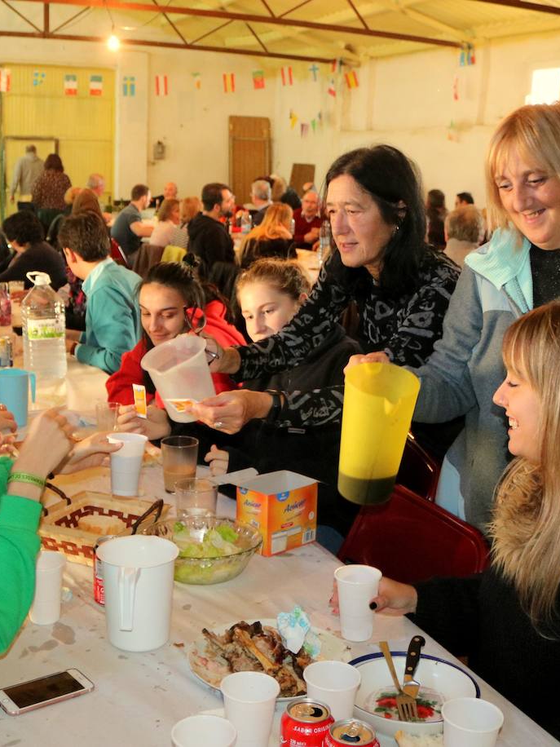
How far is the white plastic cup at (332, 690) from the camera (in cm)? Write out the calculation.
Edge pixels: (335, 660), (335, 721)
Physical size ≈ 8.7 cm
Apparent size = 721 − 660 = 61 px
Focal length ≈ 920 px
Distance = focal length × physical size ÷ apparent size = 920 × 8.7 ÷ 61 = 131.2 cm
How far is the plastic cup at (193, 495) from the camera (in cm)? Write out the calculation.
Edge pixels: (175, 497), (217, 497)
Physical size ≈ 9.5 cm
Apparent size = 217 − 175 = 42 px
Distance = focal length × physical size ÷ apparent size = 920 × 9.5 ÷ 42 = 208.1 cm
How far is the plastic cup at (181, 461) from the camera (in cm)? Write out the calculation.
Edge pixels: (173, 435), (173, 492)
Physical size ≈ 14.5 cm
Apparent size = 492 − 435 = 57 px
Distance = focal length × physical size ÷ apparent size = 920 × 14.5 ÷ 57 = 234.0 cm
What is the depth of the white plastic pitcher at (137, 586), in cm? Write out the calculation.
Edge pixels: (137, 534), (137, 652)
Physical size ≈ 19.9 cm
Apparent size = 652 − 534 = 118 px
Distance = focal length × physical size ÷ apparent size = 920 × 19.9 ÷ 118 = 155.2 cm
